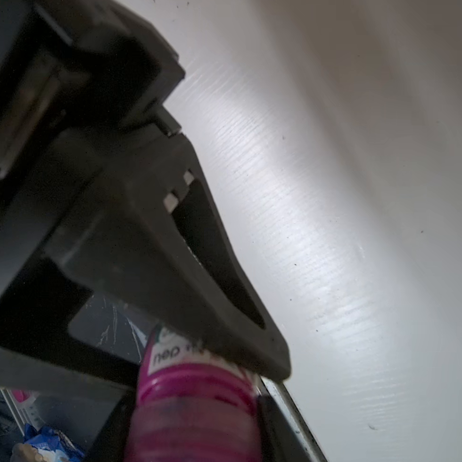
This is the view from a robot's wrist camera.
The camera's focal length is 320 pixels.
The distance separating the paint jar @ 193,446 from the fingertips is 0.020 meters.
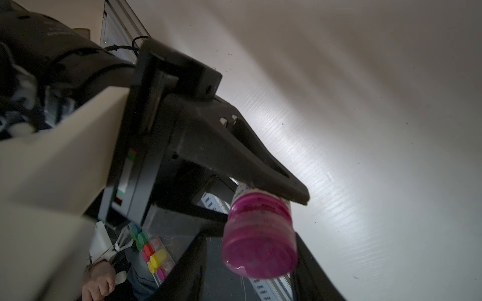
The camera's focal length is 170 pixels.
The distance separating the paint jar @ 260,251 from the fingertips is 0.026 meters.
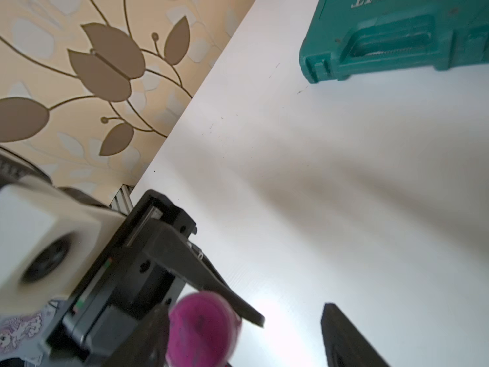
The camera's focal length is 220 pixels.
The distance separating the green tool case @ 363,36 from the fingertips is 0.344 meters.
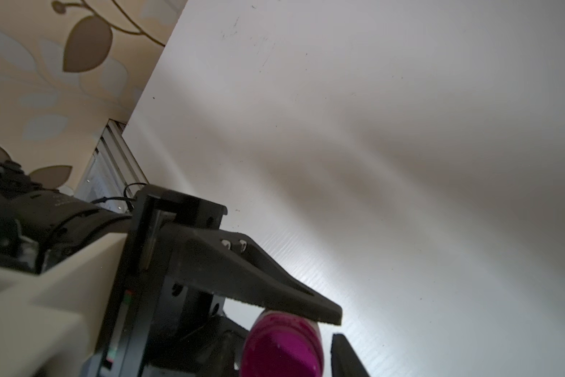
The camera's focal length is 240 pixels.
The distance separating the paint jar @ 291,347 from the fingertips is 0.006 meters.
